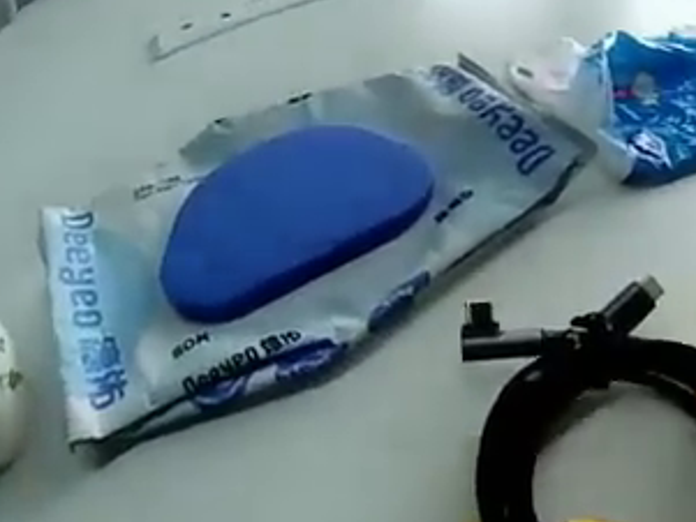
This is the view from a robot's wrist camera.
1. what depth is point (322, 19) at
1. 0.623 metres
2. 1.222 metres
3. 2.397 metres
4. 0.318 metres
4
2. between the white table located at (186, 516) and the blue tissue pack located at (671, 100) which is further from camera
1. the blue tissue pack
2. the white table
1
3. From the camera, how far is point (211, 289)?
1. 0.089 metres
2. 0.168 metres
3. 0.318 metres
2
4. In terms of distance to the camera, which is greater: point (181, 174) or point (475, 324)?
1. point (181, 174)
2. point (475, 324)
1
